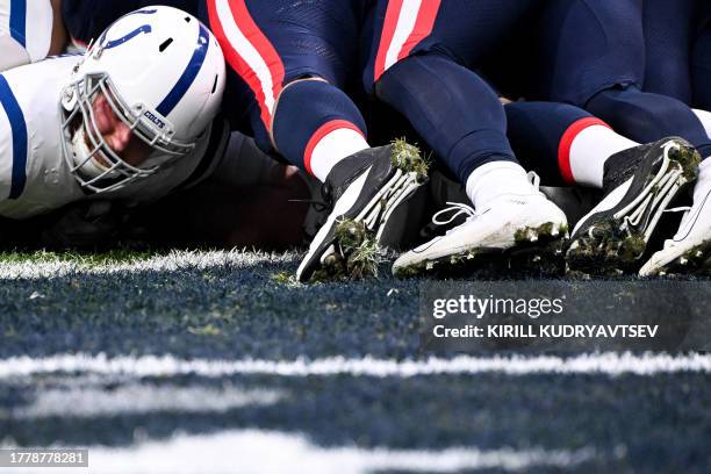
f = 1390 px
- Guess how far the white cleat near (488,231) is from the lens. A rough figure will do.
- Approx. 220 centimetres
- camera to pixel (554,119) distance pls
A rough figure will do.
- Approx. 259 centimetres
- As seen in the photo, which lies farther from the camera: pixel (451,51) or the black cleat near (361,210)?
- Pixel (451,51)
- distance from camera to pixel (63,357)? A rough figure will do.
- Approx. 182 centimetres
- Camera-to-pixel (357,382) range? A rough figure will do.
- Approx. 175 centimetres
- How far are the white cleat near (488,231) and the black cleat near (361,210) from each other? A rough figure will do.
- Approx. 21 centimetres
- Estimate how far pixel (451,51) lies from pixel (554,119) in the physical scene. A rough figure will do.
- Approx. 23 centimetres
